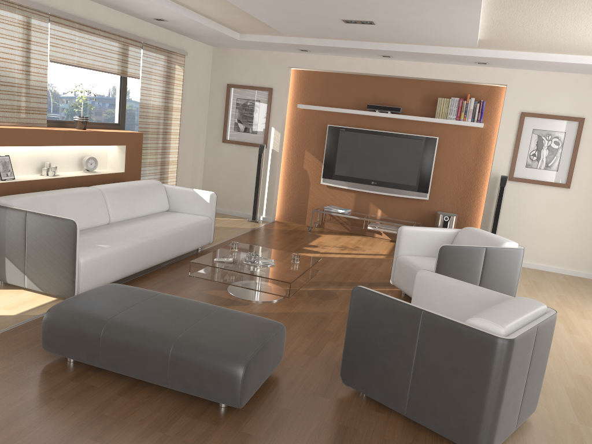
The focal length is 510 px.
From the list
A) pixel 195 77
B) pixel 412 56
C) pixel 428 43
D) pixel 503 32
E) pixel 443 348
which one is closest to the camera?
pixel 443 348

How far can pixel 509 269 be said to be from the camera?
4.58 meters

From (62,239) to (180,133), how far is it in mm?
3792

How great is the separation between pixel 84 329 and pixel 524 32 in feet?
14.8

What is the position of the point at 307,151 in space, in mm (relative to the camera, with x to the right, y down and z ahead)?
(180, -1068, 7792)

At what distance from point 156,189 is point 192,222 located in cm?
68

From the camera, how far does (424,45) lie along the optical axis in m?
6.07

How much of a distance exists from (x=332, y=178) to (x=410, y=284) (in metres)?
3.18

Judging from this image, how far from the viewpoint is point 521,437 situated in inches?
109

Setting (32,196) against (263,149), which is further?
(263,149)

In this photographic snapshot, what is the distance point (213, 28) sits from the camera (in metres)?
6.09

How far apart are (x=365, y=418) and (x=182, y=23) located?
16.2ft

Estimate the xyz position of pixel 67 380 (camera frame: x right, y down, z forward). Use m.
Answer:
(-1.26, 0.87, 2.83)

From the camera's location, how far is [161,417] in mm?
2592

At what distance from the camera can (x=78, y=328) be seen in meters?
2.86

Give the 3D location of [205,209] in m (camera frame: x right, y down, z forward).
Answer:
(-1.03, -0.14, 5.81)

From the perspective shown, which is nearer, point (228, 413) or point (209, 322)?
point (228, 413)

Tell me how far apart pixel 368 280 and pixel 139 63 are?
12.1ft

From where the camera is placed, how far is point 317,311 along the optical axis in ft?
14.1

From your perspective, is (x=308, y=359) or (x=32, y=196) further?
(x=32, y=196)

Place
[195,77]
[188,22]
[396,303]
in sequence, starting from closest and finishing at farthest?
[396,303], [188,22], [195,77]

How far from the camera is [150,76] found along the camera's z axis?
6.36m

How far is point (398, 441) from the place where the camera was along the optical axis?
103 inches
